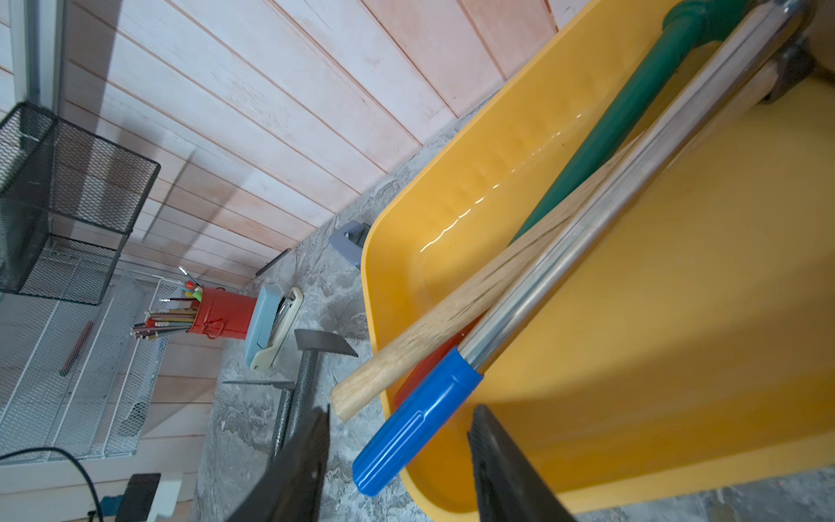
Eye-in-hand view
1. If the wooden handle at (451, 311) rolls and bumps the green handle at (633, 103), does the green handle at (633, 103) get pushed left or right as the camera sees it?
right
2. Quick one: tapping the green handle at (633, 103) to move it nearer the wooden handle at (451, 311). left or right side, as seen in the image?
right
